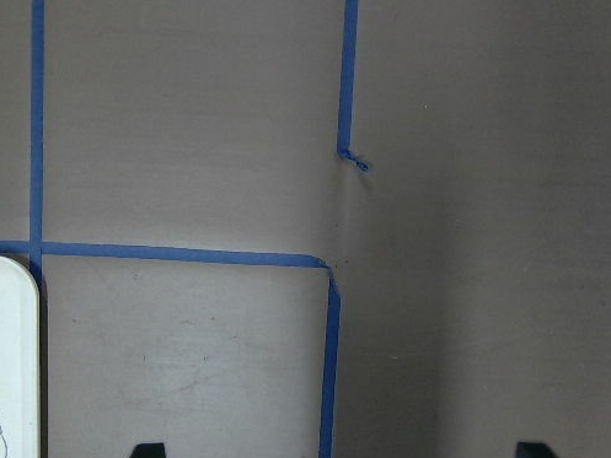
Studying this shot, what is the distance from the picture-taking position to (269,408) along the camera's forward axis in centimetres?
45.8

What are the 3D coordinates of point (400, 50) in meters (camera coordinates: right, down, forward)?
(0.072, -0.136, 0.440)

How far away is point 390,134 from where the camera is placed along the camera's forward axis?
0.444 m

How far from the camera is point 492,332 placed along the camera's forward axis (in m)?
0.453

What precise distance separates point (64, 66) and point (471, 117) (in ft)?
1.037

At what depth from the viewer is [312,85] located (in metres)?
0.443

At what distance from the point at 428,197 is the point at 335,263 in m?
0.089

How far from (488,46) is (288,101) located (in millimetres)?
158

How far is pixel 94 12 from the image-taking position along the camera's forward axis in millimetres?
441

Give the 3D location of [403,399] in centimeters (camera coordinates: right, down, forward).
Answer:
(7.9, 13.8, 45.7)

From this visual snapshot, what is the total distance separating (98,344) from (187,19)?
266 millimetres

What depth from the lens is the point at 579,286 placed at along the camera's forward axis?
1.476 ft

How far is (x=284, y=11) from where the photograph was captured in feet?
1.442

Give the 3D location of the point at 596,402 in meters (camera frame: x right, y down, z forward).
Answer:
(0.235, 0.140, 0.455)

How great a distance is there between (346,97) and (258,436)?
28.0 centimetres

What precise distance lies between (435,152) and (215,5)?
0.202 m

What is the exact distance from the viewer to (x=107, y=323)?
455mm

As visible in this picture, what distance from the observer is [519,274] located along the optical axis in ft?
1.475
